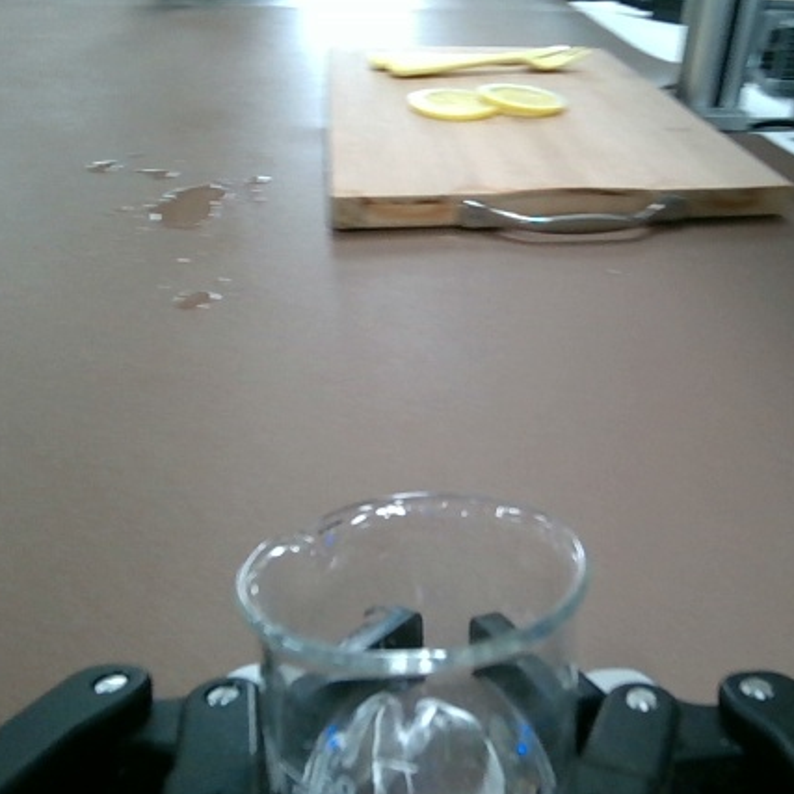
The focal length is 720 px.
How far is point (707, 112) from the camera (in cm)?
51.3
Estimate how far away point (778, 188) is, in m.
0.38
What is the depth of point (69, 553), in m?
0.18
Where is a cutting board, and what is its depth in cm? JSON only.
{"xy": [627, 145], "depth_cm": 41.5}
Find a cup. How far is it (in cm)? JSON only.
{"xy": [411, 620], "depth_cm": 12.6}
